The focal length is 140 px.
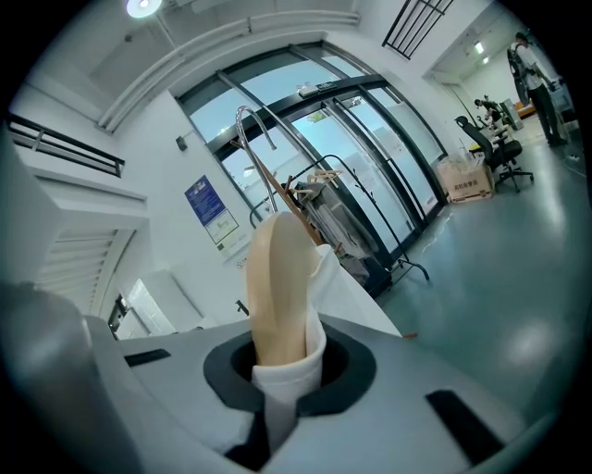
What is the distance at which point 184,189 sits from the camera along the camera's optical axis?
1.179 m

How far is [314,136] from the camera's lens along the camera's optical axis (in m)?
1.567

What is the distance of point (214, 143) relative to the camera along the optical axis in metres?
1.407

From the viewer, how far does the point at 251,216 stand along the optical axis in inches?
48.43

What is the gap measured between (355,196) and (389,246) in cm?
81.3

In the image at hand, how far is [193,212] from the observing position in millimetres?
1195

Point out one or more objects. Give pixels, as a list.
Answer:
- hanger (278, 279)

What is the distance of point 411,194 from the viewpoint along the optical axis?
1.621 metres

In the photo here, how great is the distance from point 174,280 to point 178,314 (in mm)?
388

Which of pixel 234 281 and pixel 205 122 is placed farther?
pixel 205 122

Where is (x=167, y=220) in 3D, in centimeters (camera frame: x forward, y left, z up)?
(118.0, 136.9, 20.6)

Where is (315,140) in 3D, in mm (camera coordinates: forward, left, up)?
(1570, -256, 1287)

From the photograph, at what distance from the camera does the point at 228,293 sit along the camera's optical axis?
1.254 meters

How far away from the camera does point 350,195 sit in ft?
5.211

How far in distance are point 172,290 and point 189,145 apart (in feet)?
5.160

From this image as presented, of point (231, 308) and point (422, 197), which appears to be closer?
point (231, 308)

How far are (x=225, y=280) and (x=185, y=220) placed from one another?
73.4 cm

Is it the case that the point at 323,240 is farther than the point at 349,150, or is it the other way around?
the point at 349,150
